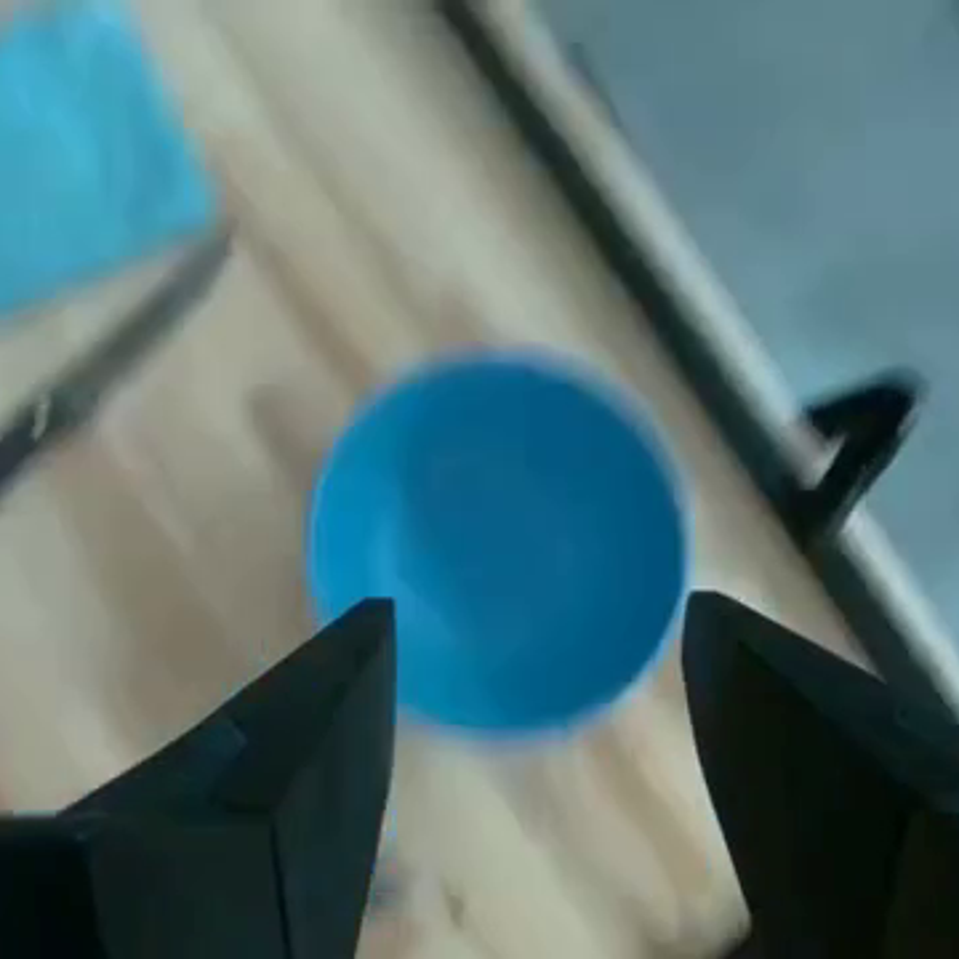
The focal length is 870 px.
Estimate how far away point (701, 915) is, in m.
0.393
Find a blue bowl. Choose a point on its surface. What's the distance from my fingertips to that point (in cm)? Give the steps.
Where the fingertips would meet: at (538, 630), depth ≈ 10.9 cm
Blue bowl: at (496, 510), depth ≈ 39.3 cm
Forward = object depth − fingertip depth = 39.3 − 10.9 = 28.4 cm
Right of the fingertips ≈ 0.9 cm
Down from the fingertips ≈ -0.6 cm
Total distance = √(forward² + right² + down²) = √(28.4² + 0.9² + (-0.6)²) = 28.4 cm
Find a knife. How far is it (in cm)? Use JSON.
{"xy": [57, 411], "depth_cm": 37.1}
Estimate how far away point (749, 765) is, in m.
0.084
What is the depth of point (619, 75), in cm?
137.3
